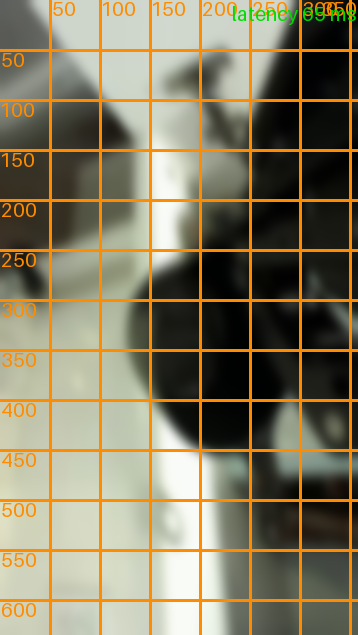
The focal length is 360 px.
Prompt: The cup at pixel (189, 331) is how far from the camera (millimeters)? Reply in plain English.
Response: 194 mm, roughly.

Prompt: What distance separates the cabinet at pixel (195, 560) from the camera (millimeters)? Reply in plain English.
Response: Close to 260 mm.

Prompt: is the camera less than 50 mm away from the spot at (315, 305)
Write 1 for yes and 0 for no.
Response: 0

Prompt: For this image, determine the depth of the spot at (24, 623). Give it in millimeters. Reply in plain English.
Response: Somewhere near 572 mm.

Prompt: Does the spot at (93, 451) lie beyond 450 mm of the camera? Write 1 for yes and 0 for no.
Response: 1

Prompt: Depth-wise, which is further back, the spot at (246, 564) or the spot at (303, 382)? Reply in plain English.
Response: The spot at (246, 564) is the more distant one.

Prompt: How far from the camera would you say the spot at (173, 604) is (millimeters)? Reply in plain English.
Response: 225 mm from the camera.

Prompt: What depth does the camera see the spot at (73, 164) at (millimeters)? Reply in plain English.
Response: Roughly 2722 mm.

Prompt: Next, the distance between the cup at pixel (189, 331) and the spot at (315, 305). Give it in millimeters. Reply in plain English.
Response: ~83 mm

